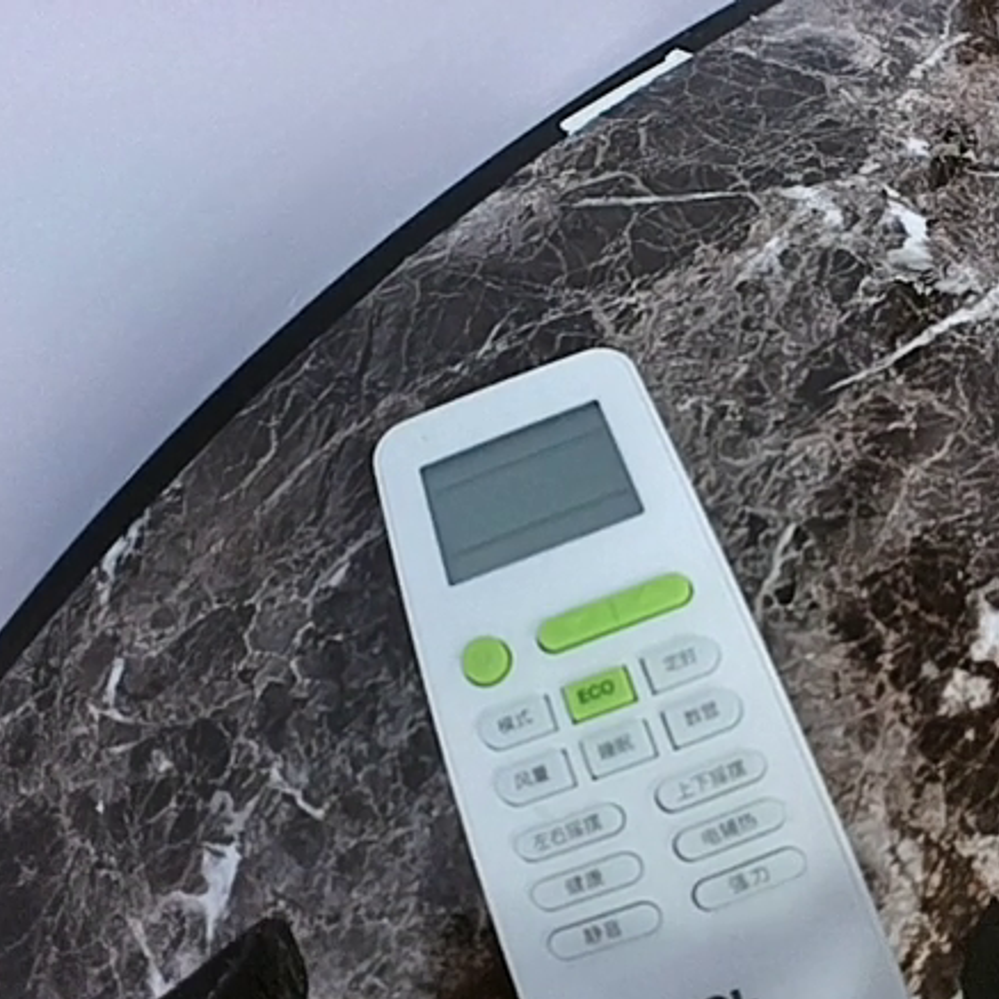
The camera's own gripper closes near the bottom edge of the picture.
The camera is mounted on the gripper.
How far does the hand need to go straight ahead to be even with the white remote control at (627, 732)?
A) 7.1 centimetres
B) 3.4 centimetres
B
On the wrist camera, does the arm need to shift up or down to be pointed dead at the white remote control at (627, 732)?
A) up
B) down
A
